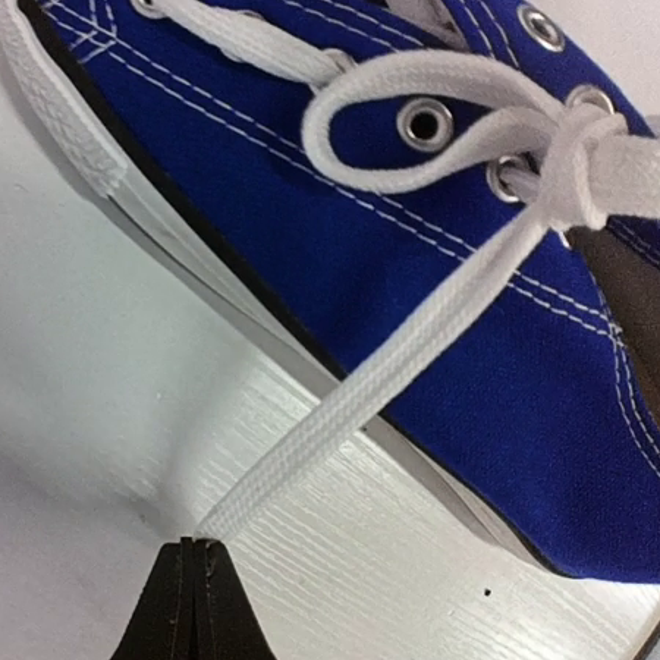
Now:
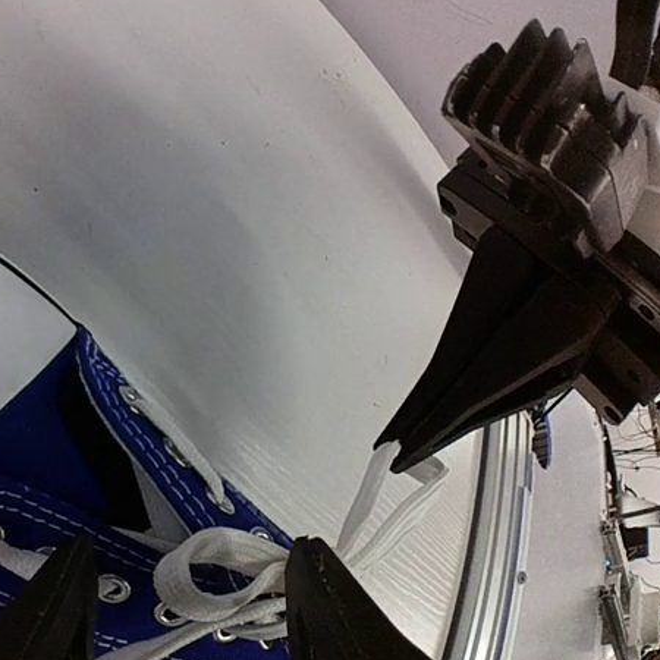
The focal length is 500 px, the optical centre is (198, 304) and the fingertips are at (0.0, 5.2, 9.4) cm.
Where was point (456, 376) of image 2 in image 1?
out of view
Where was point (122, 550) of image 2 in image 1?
[371, 24]
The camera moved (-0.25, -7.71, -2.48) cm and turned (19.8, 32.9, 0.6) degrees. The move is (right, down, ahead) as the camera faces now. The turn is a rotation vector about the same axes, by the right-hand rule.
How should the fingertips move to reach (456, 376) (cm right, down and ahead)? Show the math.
Match in image 1: out of view, so can't triangulate
Depth by eye ≈ 13.3 cm
Right of the camera ≈ 7.6 cm
Down from the camera ≈ 2.1 cm
From the fingertips = (right, down, depth) - fingertips = (7.6, 2.1, 13.3) - (0.0, 5.2, 9.4) = (7.6, -3.1, 3.9) cm
Between the fingers? no
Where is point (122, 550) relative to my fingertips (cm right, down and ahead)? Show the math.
Match in image 1: (371, 24)
Lens distortion: too large to triangulate
Depth by eye ≈ 10.8 cm
Right of the camera ≈ -1.8 cm
Down from the camera ≈ 5.9 cm
From the fingertips = (right, down, depth) - fingertips = (-1.8, 5.9, 10.8) - (0.0, 5.2, 9.4) = (-1.8, 0.7, 1.4) cm
Between the fingers? maybe
